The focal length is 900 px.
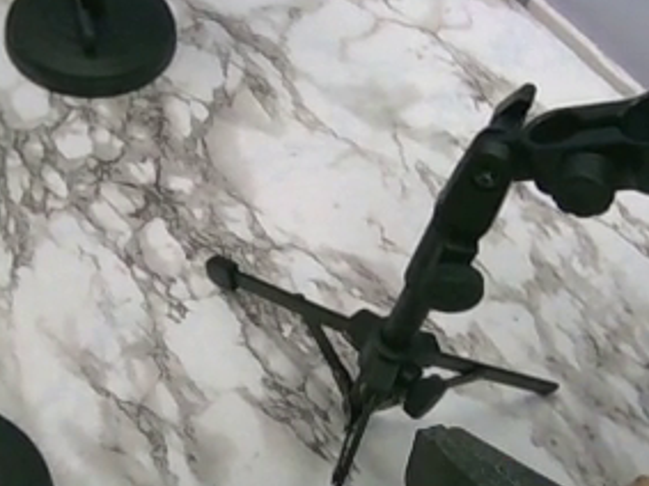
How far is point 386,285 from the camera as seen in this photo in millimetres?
509

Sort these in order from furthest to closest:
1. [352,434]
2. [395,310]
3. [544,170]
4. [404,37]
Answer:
[404,37] → [352,434] → [395,310] → [544,170]

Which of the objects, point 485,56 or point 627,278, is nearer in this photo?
point 627,278

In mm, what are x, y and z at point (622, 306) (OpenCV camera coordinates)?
(166, 37, 533)

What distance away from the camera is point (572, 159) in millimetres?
283

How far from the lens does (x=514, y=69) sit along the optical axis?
642 mm

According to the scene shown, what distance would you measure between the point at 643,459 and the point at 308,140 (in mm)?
260

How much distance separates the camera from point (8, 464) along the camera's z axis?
0.39 m

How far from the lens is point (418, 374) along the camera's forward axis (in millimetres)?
394

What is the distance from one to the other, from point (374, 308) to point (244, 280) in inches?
3.06

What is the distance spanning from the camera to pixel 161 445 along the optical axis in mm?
422

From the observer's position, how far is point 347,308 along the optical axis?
49.5 centimetres

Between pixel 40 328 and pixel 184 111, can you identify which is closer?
pixel 40 328

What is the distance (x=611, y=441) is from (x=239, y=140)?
0.27m

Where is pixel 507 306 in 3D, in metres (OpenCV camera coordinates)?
(0.100, 0.036, 0.517)

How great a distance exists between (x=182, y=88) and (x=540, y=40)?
0.26m

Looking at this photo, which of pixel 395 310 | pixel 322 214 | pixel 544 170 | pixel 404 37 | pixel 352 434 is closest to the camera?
pixel 544 170

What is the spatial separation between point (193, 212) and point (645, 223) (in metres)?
0.27

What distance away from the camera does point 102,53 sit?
556 mm

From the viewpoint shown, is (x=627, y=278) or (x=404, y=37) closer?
(x=627, y=278)

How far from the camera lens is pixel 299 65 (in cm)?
60.6

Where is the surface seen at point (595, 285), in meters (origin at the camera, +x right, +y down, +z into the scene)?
(0.152, 0.025, 0.538)

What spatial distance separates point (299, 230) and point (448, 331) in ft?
0.33
